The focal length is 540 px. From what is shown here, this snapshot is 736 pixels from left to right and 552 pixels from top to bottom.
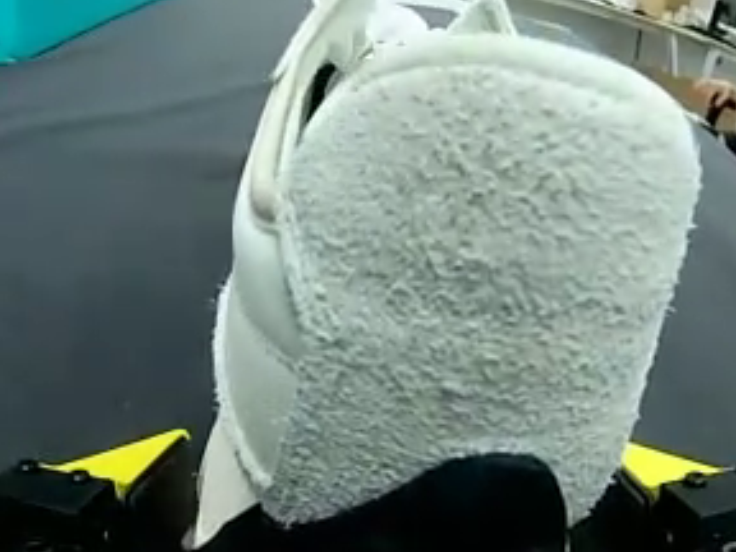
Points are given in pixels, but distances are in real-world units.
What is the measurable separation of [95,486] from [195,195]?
189mm

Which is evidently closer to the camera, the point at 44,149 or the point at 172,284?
the point at 172,284

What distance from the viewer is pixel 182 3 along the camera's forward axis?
611 millimetres

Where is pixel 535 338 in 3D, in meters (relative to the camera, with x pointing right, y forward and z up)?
(0.020, 0.062, -0.008)

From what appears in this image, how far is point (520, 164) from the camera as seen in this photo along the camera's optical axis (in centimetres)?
5.5

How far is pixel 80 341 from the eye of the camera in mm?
160

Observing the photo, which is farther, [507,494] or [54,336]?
[54,336]

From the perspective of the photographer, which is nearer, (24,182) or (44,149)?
(24,182)

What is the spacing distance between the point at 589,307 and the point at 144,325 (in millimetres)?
151

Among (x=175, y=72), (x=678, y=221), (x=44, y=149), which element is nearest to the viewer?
(x=678, y=221)

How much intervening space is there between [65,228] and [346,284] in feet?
0.628

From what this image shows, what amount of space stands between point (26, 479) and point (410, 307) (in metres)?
0.064

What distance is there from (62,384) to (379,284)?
13.0 centimetres

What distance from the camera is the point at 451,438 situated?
2.67 inches

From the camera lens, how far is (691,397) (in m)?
0.175

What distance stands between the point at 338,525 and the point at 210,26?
1.825 ft

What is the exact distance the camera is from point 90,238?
0.202 meters

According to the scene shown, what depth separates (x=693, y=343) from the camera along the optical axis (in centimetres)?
20.0

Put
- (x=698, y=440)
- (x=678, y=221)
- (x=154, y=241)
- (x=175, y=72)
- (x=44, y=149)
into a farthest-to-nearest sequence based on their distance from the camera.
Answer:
1. (x=175, y=72)
2. (x=44, y=149)
3. (x=154, y=241)
4. (x=698, y=440)
5. (x=678, y=221)

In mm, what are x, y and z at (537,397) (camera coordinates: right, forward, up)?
(21, 65, -16)

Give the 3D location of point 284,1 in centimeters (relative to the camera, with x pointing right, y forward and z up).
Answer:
(-12.0, 68.2, 38.3)

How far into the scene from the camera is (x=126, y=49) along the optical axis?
0.416 m

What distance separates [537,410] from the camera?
0.214 ft
